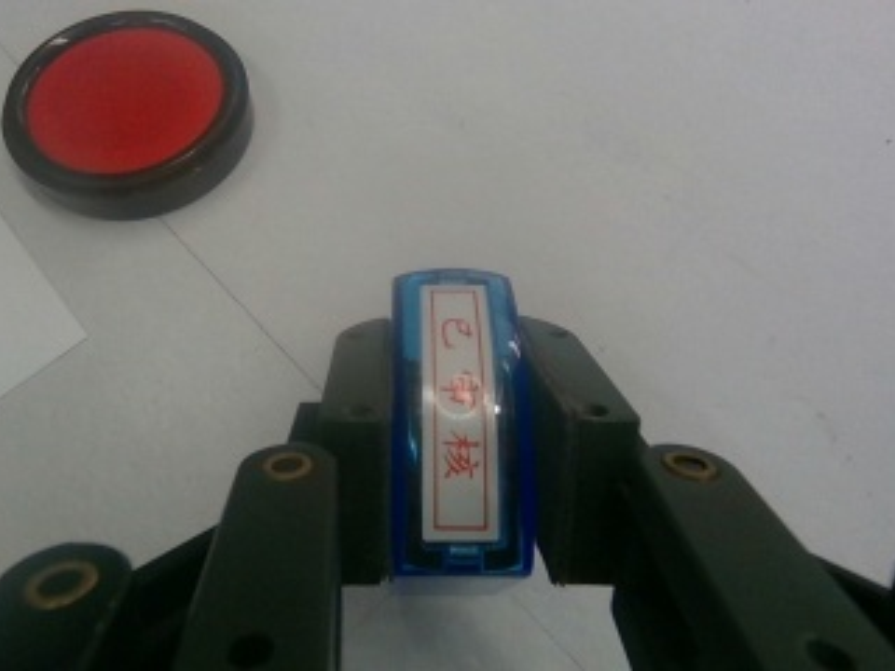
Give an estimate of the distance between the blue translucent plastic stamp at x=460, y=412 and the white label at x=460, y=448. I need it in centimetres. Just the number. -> 0.5
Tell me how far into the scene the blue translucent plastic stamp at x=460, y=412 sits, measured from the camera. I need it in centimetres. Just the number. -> 8.7
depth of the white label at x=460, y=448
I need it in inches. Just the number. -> 3.4
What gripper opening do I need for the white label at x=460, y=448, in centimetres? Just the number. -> 1.0
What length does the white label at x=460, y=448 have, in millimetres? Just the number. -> 39
